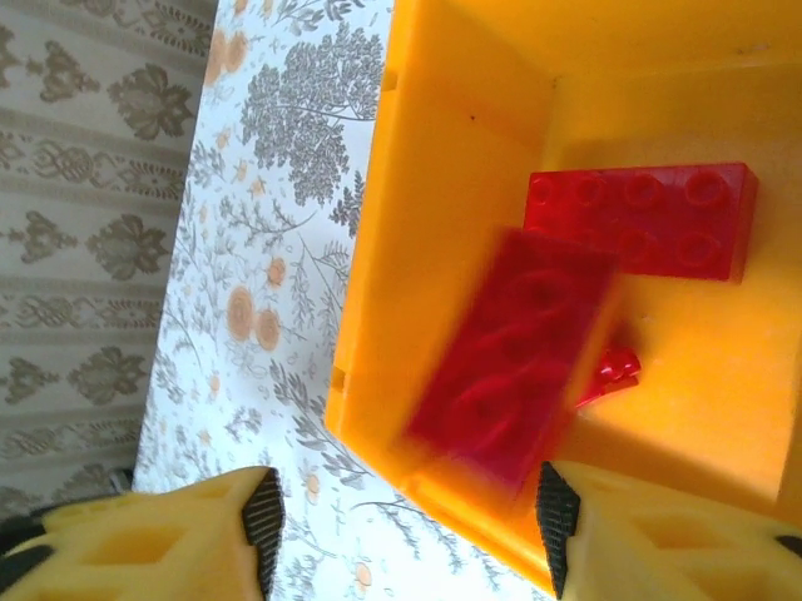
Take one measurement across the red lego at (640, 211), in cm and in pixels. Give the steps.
Actual size ~ 3.0 cm
Edges: (636, 273), (643, 168)
Apparent size = sqrt((643 - 636)**2 + (273 - 168)**2) = 105 px
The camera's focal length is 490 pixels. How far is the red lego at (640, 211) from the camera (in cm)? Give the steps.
Distance = focal length * actual size / apparent size = 490 * 3.0 / 105 = 14.0 cm
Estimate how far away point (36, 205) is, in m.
0.422
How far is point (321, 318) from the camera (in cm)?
28.6
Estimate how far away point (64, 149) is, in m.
0.421
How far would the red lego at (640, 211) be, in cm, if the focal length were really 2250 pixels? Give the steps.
Distance = focal length * actual size / apparent size = 2250 * 3.0 / 105 = 64.3 cm
